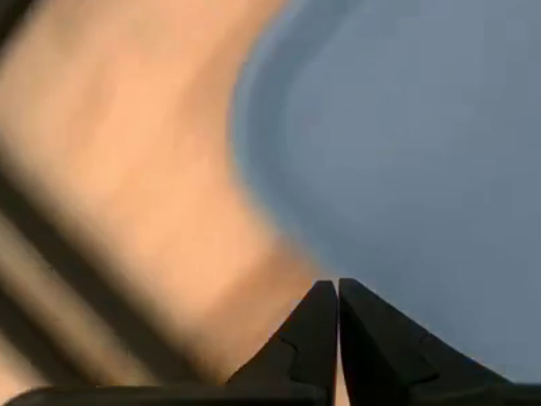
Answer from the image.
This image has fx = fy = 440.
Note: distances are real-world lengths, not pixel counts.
The vector from point (x=368, y=339) to point (x=452, y=116) has a length of 7 inches.
Looking through the camera, point (x=368, y=339) is about 3 inches away.
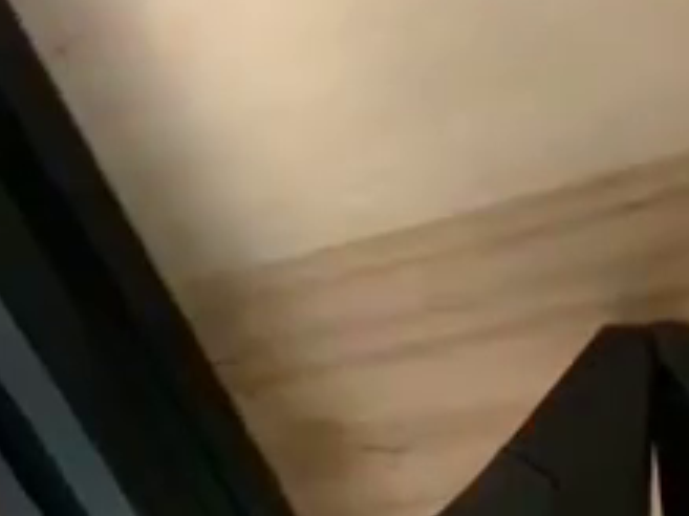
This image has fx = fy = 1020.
The vector from point (x=662, y=224) to point (x=193, y=7) has a length of 2 inches.
Looking through the camera, point (x=193, y=7) is about 4 inches away.
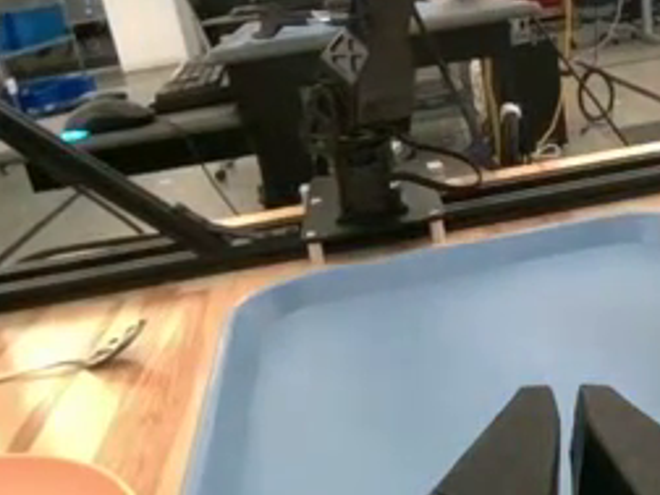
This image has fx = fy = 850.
The vector from point (x=428, y=433) to point (x=611, y=297) has a length of 7 inches.
Looking through the camera, point (x=428, y=433) is about 17 inches away.
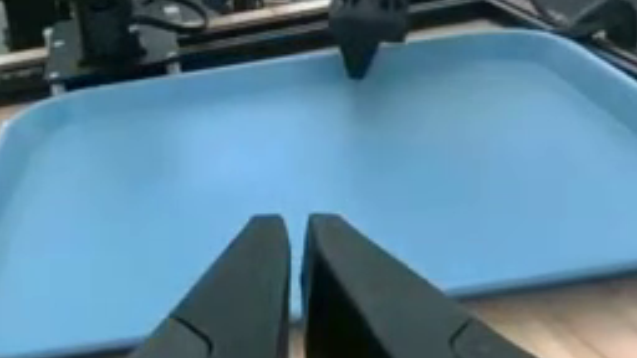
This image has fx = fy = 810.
The vector from point (x=357, y=302) to point (x=441, y=65) has a length of 23 inches.
Looking through the camera, point (x=439, y=16) is about 30 inches away.
